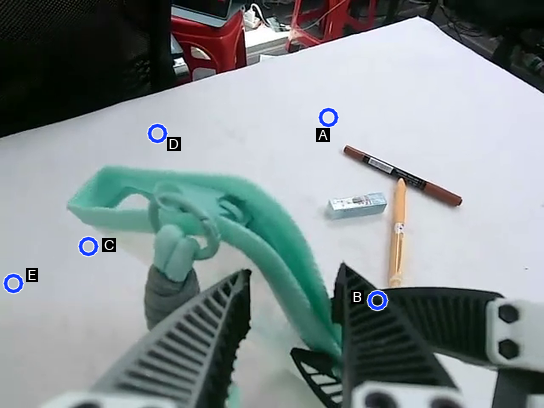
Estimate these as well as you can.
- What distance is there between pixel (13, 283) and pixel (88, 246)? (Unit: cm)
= 6.6
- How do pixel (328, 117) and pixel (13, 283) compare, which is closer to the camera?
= pixel (13, 283)
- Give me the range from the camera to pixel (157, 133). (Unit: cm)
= 43.8
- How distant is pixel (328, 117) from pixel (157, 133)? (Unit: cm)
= 19.9
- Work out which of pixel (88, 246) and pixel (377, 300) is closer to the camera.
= pixel (377, 300)
